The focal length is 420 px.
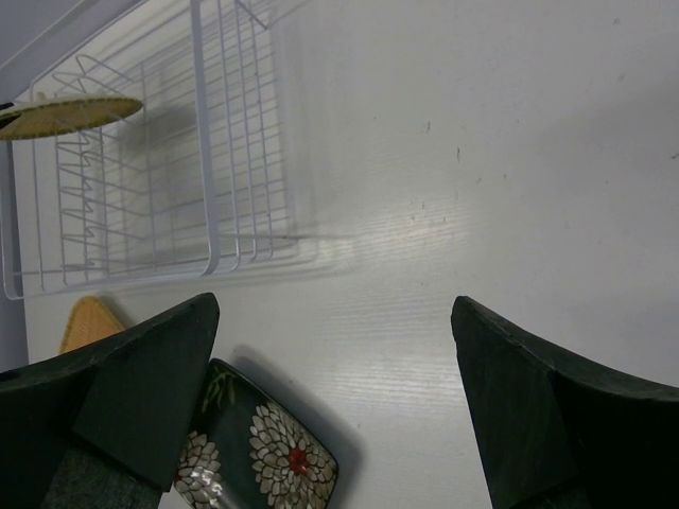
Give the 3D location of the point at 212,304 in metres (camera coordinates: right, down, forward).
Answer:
(-0.048, 0.019, 0.148)

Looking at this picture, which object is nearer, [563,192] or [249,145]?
[563,192]

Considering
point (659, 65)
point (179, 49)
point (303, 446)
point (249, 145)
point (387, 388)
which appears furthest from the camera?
point (179, 49)

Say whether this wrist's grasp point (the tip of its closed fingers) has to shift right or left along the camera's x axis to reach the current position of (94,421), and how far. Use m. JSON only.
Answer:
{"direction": "left", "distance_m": 0.044}

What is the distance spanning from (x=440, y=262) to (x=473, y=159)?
0.292 ft

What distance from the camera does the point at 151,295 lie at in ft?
1.849

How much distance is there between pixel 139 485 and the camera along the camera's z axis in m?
0.096

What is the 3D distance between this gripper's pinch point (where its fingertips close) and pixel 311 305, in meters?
0.281

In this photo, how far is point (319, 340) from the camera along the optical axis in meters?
0.421

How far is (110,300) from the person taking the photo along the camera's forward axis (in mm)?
614

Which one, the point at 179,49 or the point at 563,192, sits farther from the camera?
the point at 179,49

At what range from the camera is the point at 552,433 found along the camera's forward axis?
0.243 feet

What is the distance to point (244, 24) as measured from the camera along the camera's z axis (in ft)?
1.538

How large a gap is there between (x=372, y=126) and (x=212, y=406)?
0.357 metres

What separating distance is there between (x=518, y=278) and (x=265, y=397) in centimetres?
27.4

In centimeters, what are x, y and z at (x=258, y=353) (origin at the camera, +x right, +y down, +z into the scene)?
(-10.0, 11.3, 46.4)

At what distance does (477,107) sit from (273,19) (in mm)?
254

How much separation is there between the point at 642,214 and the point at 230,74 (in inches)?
16.94

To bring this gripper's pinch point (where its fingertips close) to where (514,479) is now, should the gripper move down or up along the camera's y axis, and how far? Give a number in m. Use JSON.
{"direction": "down", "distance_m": 0.032}

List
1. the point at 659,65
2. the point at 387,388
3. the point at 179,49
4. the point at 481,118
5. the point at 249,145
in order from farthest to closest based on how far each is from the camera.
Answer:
the point at 179,49 → the point at 249,145 → the point at 387,388 → the point at 481,118 → the point at 659,65

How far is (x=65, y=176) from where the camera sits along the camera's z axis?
2.223 ft

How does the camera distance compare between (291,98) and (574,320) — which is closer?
(574,320)

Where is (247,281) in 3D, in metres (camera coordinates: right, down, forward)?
(-0.113, 0.033, 0.470)

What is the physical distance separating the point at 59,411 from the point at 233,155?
44.0cm

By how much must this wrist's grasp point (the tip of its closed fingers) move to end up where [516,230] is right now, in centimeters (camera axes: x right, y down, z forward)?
(13.6, -3.5, 17.5)

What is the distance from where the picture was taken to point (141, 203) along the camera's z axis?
57.0cm

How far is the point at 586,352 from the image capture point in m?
0.300
